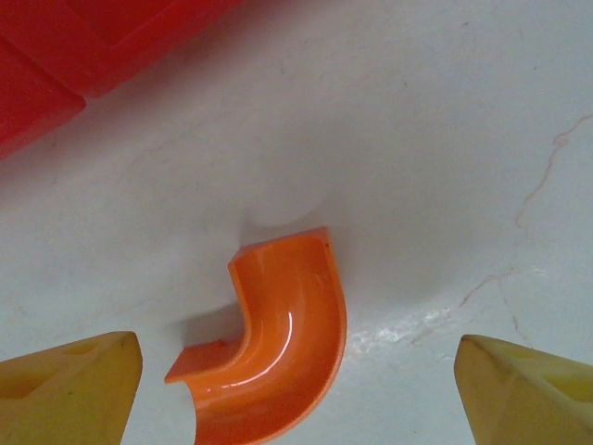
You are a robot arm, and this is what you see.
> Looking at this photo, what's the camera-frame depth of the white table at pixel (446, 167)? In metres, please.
0.118 m
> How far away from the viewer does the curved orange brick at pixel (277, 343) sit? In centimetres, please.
11.9 cm
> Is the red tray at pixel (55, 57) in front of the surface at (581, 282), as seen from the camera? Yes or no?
Yes
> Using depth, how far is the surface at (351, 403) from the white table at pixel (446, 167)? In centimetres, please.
9.2 cm
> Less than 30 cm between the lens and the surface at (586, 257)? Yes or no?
Yes
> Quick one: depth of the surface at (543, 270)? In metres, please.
0.123 m
